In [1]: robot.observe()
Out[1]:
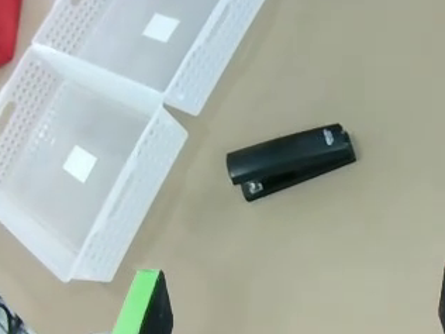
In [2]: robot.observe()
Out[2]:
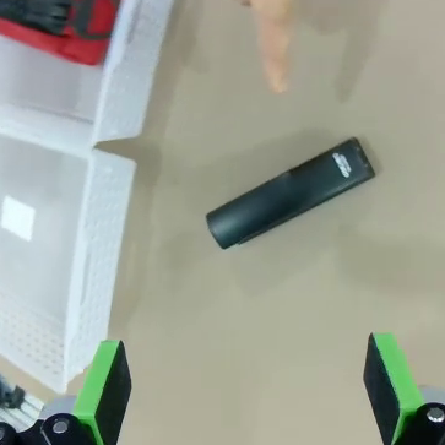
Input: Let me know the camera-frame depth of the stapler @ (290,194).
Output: 28.7 centimeters
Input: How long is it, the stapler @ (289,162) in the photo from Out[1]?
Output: 11.5 centimeters
